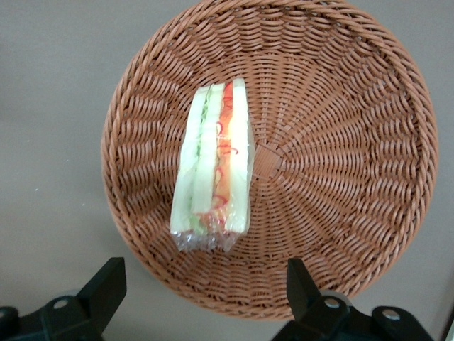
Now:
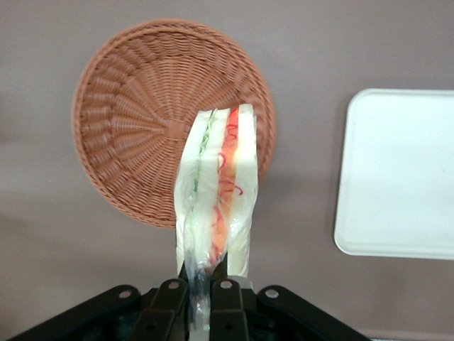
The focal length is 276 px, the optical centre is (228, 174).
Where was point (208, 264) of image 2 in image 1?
moved
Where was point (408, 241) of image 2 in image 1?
out of view
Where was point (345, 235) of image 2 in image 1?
out of view
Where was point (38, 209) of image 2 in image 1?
[6, 230]
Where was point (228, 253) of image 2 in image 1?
moved
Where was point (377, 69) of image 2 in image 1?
out of view
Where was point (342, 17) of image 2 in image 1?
out of view
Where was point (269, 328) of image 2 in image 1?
on the gripper
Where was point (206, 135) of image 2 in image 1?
moved
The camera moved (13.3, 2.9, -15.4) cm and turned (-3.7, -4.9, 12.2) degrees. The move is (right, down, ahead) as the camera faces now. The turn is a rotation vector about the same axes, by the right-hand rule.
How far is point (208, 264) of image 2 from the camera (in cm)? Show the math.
Match in image 1: it moved, so can't triangulate
Depth ≈ 13.6 cm
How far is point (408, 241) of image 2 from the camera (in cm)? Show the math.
Match in image 1: out of view, so can't triangulate
Depth ≈ 45.7 cm
